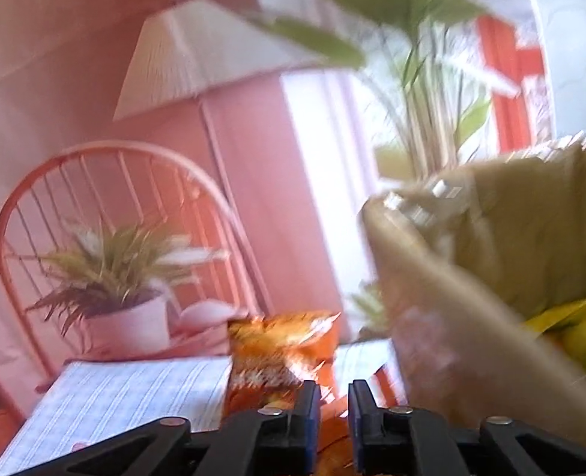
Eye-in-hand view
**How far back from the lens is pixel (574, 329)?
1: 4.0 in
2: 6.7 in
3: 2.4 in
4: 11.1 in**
4

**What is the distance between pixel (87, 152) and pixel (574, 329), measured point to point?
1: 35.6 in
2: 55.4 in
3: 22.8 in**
3

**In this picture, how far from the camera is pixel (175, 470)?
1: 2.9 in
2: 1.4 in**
1

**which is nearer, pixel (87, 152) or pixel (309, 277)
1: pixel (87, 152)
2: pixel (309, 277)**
1

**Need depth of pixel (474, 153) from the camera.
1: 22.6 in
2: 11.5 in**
1

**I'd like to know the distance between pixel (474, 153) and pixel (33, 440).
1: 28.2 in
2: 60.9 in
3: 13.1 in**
1

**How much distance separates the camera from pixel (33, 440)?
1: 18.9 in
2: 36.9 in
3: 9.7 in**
1

